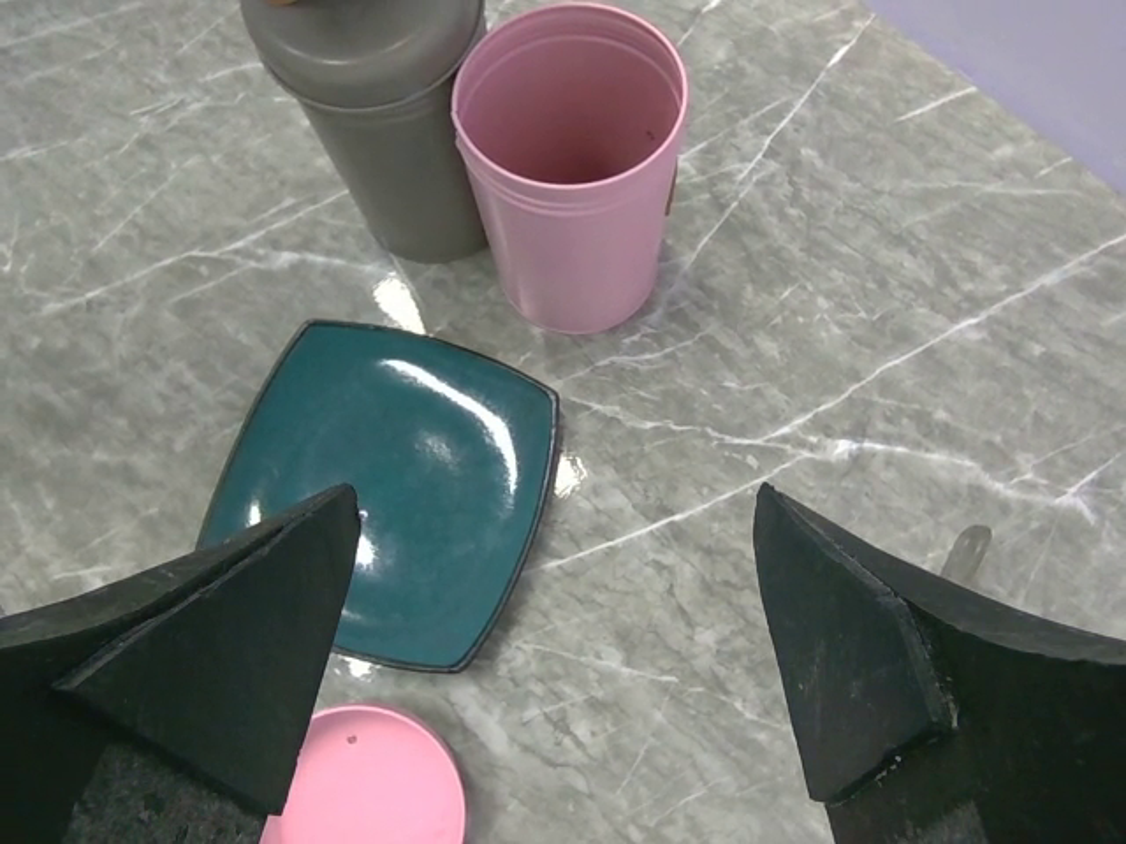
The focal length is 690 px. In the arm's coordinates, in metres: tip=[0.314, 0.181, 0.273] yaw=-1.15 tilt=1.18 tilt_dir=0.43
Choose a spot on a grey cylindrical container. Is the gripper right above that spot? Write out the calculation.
Grey cylindrical container: pixel (370, 65)
Where the gripper would land: (587, 584)
Error right in the image ~ -0.090 m
Error up in the image ~ 0.213 m
Image right, in the arm's axes = (cos(yaw), sin(yaw)) = (cos(-1.15), sin(-1.15)) = (0.408, -0.913)
Image up, in the arm's axes = (-sin(yaw), cos(yaw)) = (0.913, 0.408)
Move = error right * image right + error up * image up = -0.090 * (0.408, -0.913) + 0.213 * (0.913, 0.408) = (0.158, 0.169) m
Goal = tip + move = (0.314, 0.181) + (0.158, 0.169) = (0.472, 0.350) m
Length of the move = sqrt(0.158**2 + 0.169**2) = 0.231 m
Lined up (within 0.02 m)? 0.231 >= 0.02, so no
